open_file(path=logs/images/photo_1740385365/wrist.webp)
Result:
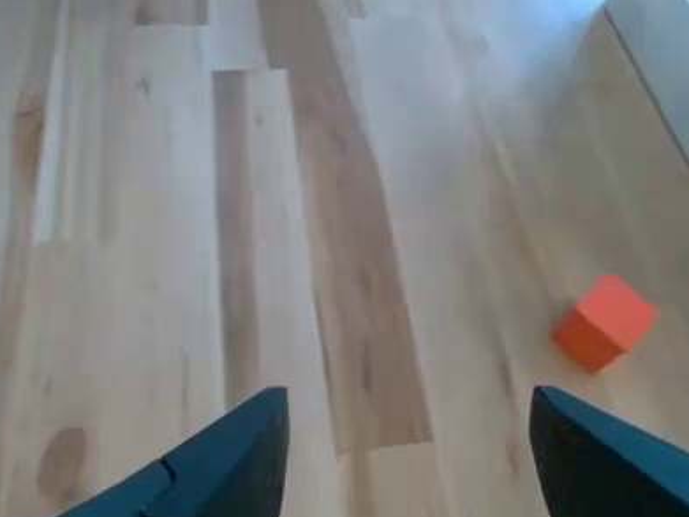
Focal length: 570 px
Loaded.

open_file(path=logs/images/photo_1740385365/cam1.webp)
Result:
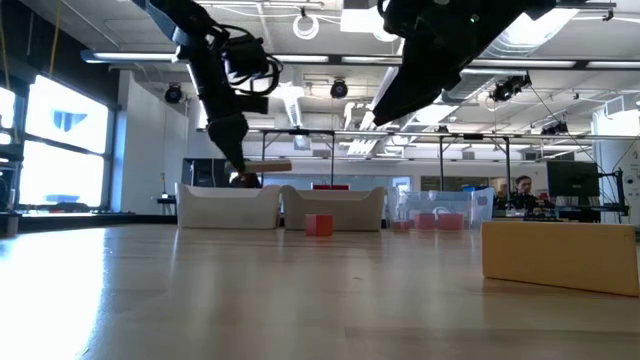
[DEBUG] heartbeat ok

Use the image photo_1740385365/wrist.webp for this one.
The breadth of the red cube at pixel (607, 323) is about 4.2 cm.
